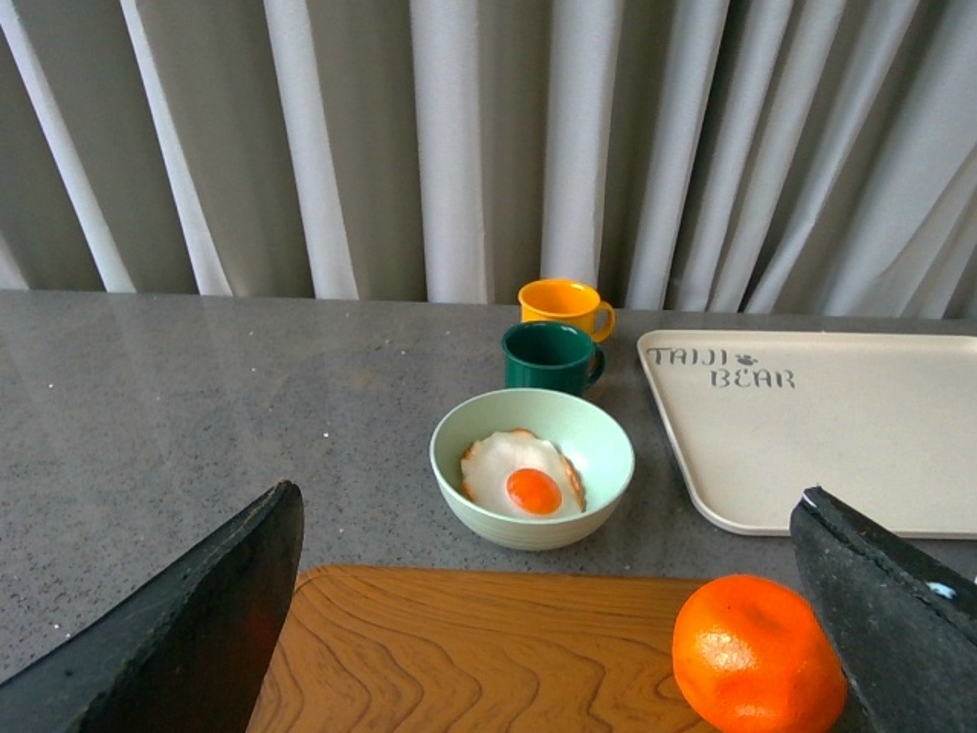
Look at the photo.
which is closer to the gripper's fingertips, the orange seen at (754, 660) or the fried egg? give the object's name. Format: JSON
Answer: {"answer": "orange"}
Please identify whether the wooden board seen at (385, 648) or the pale green bowl seen at (588, 435) is farther from the gripper's fingertips. Format: JSON
Answer: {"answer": "pale green bowl"}
